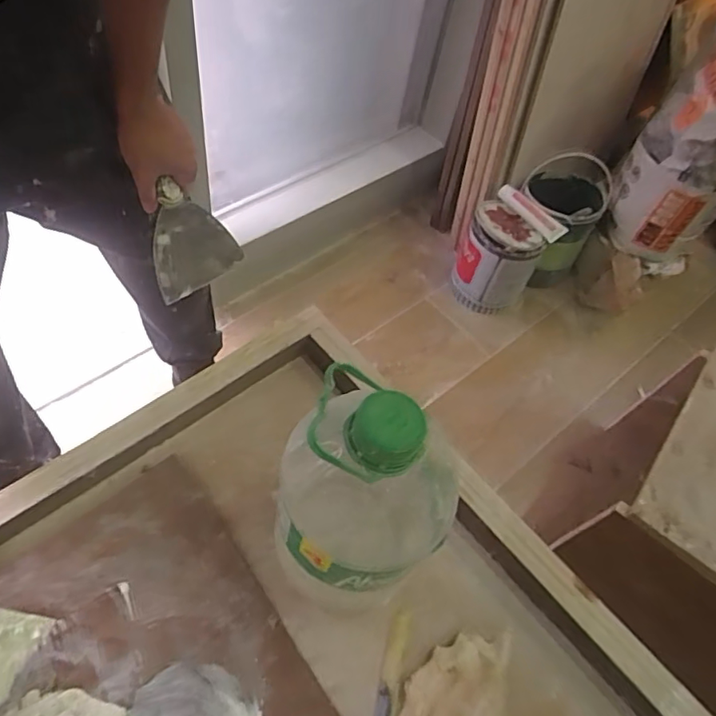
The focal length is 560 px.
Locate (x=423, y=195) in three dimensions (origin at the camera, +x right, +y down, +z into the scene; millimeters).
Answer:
(147, -391, 1315)

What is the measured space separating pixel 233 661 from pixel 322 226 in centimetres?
99.5

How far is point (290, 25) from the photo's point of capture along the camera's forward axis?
0.888m

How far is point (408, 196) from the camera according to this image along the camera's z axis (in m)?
1.343

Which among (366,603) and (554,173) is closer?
(366,603)

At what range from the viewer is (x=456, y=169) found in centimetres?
117.2

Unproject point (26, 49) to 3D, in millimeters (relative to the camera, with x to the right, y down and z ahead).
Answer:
(-306, -285, 461)

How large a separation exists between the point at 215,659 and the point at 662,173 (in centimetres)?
98.2

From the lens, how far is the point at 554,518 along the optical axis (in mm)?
1065

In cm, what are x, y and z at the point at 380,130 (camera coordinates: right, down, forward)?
(4.7, -53.7, 127.5)

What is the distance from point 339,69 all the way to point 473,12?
0.262 meters

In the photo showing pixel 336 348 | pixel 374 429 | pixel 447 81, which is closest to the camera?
pixel 374 429

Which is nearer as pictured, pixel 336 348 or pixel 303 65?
pixel 336 348

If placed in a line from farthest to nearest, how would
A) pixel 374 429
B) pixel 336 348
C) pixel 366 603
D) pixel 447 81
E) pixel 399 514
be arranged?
pixel 447 81, pixel 336 348, pixel 366 603, pixel 399 514, pixel 374 429

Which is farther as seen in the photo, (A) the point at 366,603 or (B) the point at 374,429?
(A) the point at 366,603

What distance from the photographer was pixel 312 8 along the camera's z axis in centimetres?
88.5

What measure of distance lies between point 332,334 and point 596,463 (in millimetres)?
608

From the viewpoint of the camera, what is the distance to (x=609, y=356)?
1.260 m

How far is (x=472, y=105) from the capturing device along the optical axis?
1050 millimetres

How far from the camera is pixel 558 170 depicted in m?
1.162

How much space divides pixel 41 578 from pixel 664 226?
109.8 cm

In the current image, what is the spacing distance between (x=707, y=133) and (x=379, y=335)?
2.145 feet

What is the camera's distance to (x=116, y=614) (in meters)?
0.555
